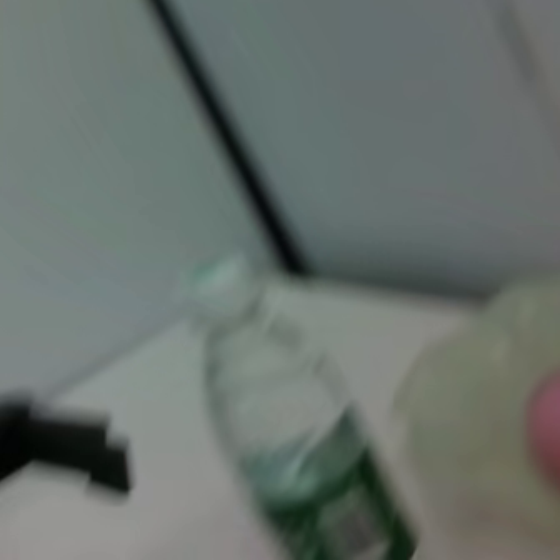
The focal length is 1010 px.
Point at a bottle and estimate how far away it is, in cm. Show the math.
Position in the image: (294, 444)
Edge pixels: (226, 456), (349, 395)
Span in pixels = sqrt((349 - 226)^2 + (456 - 395)^2) = 137 px
Real span ≈ 5.8 cm
Distance = focal length * real span / span in pixels = 1010 * 5.8 / 137 = 42.8 cm
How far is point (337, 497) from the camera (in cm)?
41.2
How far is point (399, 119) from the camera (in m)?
0.695
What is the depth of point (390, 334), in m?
0.711
